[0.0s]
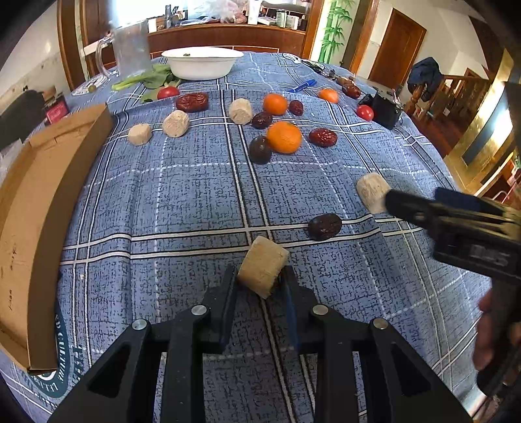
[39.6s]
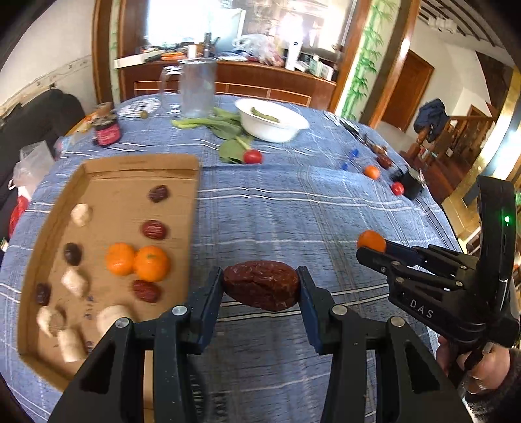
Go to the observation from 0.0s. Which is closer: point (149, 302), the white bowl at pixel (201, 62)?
point (149, 302)
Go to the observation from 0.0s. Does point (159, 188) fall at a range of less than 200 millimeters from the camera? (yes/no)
yes
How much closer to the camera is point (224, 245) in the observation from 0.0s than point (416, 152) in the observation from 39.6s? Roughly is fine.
2152 millimeters
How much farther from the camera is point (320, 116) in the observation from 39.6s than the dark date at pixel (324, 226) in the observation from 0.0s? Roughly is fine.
393 millimeters
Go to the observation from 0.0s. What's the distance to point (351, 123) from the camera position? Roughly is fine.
247 millimeters
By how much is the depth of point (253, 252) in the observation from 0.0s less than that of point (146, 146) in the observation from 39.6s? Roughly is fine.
202 millimeters
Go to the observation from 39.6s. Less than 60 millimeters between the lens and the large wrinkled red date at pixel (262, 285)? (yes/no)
no
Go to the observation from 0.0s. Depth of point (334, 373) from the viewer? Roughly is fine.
43 millimeters
